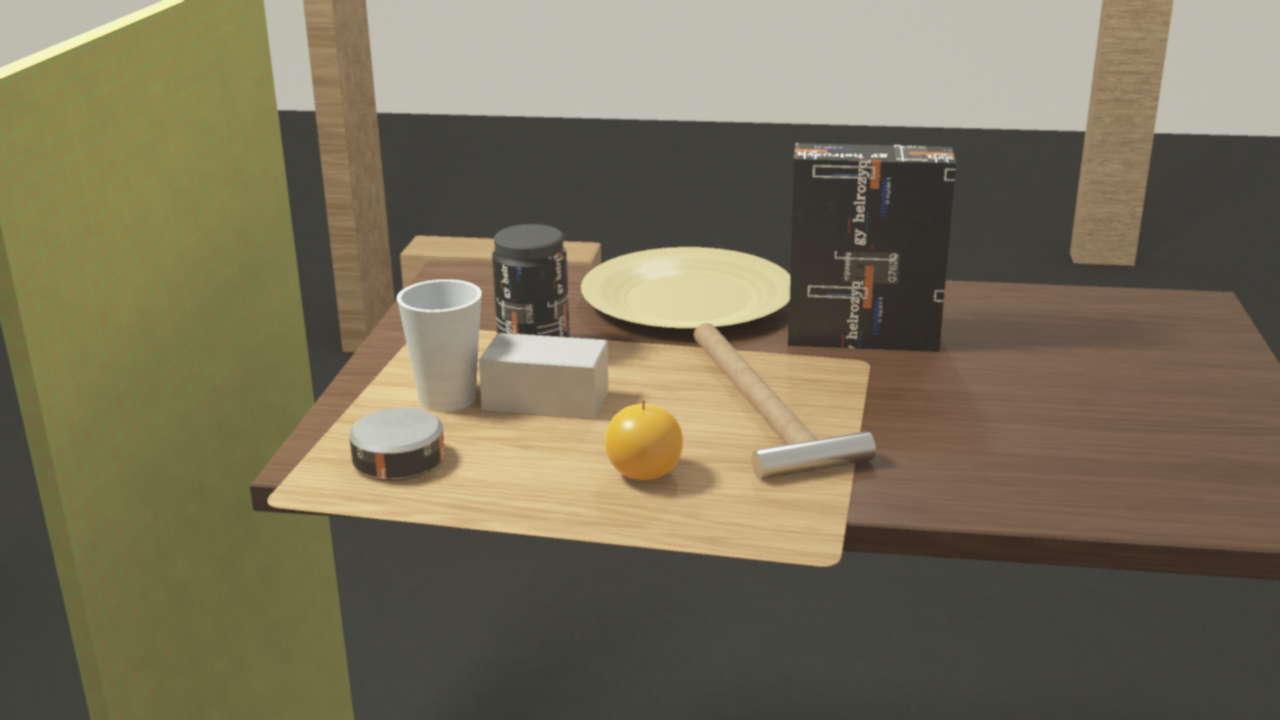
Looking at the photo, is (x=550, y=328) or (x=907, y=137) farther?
(x=907, y=137)

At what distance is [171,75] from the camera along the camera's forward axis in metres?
1.432

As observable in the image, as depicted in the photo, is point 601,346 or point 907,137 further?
point 907,137

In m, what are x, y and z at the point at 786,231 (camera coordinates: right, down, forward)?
(0.485, -0.425, 4.560)

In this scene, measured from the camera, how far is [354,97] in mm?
3512

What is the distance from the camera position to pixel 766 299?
158.6 cm

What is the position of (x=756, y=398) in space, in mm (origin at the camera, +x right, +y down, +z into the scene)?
(113, 37, 1337)

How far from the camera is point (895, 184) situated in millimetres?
1404

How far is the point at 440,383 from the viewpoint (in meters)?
1.344

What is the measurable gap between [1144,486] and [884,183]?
39.9 centimetres

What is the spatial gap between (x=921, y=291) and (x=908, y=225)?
7.5 centimetres

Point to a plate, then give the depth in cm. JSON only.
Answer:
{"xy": [687, 287], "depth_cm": 164.1}

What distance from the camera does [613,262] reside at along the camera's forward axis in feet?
5.503

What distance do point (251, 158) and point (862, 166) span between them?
72.8 cm

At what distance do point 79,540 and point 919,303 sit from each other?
0.869 metres

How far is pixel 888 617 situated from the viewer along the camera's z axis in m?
2.606

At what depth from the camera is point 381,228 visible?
3.772 m

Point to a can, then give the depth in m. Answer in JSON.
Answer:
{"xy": [397, 443], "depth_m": 1.229}
